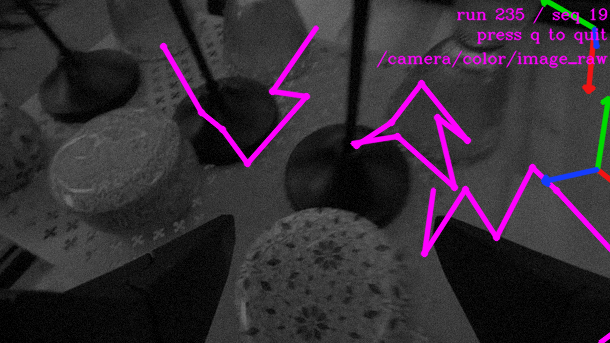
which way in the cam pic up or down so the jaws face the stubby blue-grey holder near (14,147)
Go up to aim at the stubby blue-grey holder near (14,147).
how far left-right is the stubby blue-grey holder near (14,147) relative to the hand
About 17.6 cm to the left.
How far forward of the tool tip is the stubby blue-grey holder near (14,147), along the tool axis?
Around 7.0 cm forward.
